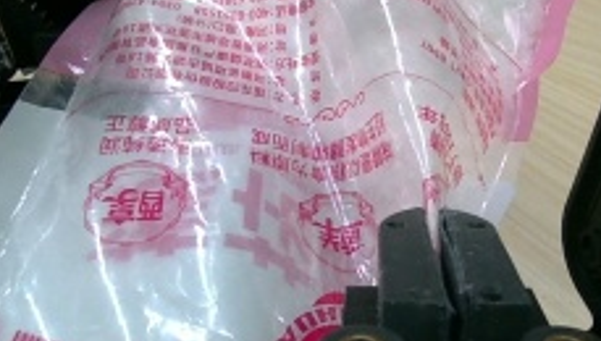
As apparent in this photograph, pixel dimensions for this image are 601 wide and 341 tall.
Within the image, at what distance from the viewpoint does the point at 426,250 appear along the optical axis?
0.092 meters

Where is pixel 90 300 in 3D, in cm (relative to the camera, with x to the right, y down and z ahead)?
(-3.8, 2.4, 10.8)

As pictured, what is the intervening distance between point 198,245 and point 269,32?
6.9cm

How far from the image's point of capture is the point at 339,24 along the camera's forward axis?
0.509ft

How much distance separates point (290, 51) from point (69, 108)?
0.056 m

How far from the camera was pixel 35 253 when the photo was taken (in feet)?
0.388

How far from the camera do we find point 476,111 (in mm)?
156

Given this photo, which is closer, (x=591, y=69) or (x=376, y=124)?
(x=376, y=124)

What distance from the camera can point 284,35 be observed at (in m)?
0.158

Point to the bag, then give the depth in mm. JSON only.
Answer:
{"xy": [261, 156], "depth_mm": 133}

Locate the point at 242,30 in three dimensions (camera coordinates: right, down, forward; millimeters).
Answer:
(-14, -37, 159)

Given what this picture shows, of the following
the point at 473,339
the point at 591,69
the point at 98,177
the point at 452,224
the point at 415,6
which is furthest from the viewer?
the point at 591,69

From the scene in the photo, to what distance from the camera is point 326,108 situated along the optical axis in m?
0.147

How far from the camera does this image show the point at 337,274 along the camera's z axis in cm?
12.1

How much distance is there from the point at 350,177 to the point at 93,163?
0.184 feet

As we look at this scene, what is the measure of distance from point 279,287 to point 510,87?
9.7cm

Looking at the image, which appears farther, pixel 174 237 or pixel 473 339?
pixel 174 237

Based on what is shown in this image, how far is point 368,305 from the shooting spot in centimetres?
9.0
